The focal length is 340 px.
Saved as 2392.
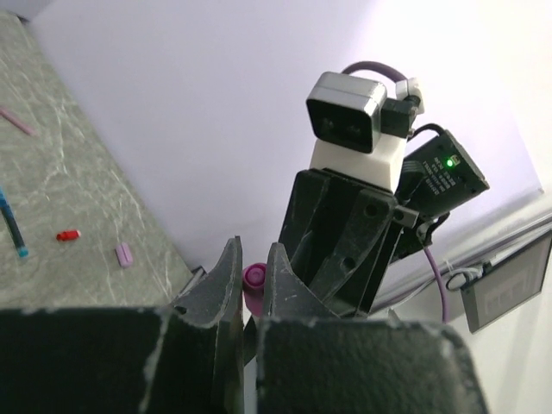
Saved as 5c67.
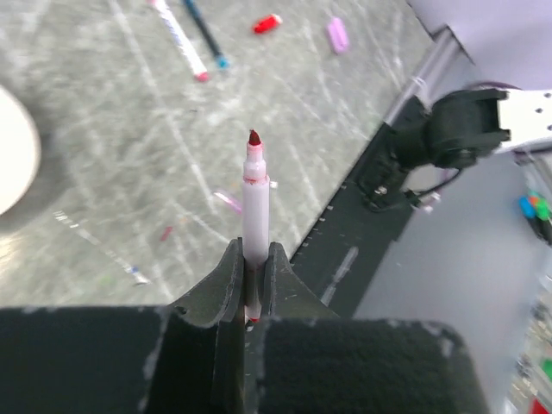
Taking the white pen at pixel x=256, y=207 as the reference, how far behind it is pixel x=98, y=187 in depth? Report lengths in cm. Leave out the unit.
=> 20.7
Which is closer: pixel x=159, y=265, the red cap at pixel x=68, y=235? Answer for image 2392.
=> red cap at pixel x=68, y=235
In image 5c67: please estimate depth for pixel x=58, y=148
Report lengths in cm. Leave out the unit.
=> 30.1
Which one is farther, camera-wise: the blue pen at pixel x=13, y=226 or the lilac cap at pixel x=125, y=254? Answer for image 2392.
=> lilac cap
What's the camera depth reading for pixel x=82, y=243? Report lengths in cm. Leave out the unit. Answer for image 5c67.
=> 30.4
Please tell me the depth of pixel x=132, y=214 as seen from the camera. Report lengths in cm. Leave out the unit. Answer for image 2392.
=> 73.3
